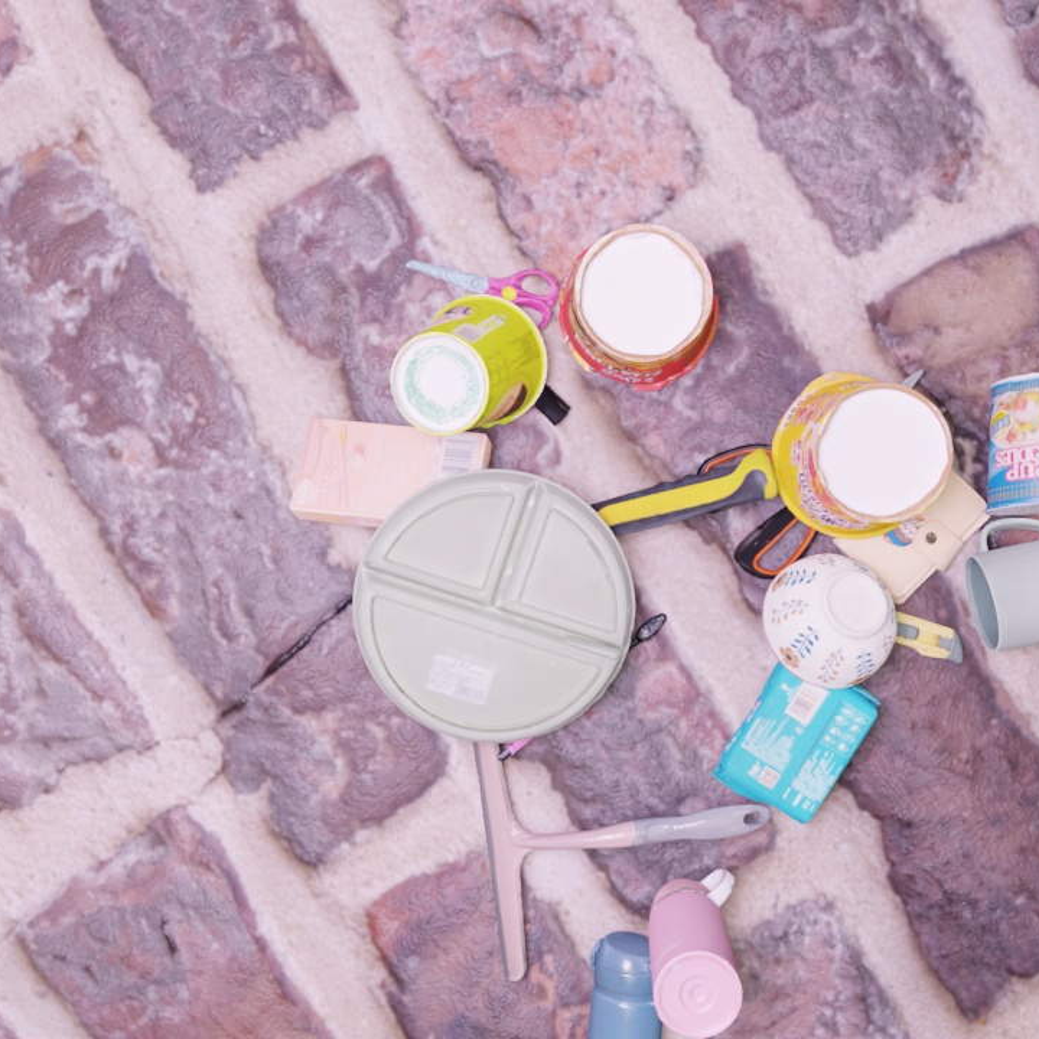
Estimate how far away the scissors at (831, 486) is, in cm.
113.3
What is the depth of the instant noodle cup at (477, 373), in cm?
106.3
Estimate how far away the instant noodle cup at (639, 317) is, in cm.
108.2
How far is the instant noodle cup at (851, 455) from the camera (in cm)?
106.4
